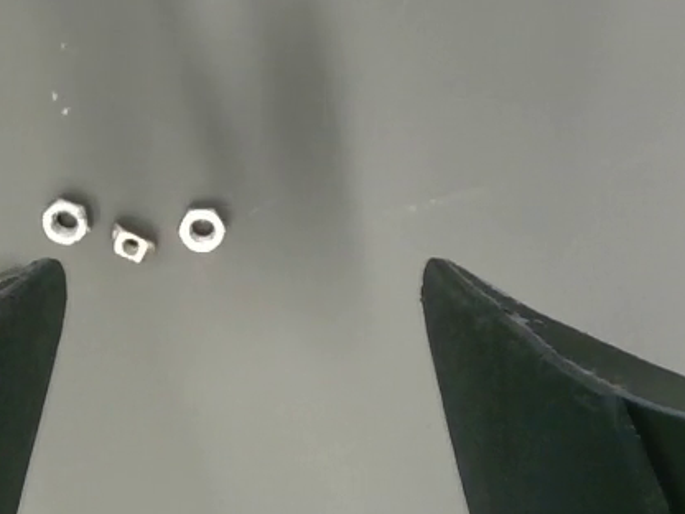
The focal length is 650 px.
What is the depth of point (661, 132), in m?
0.194
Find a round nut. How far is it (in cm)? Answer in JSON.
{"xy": [201, 229], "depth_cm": 20.2}
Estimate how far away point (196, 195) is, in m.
0.199
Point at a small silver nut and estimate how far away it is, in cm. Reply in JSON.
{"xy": [66, 224], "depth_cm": 20.1}
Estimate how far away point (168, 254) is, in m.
0.204
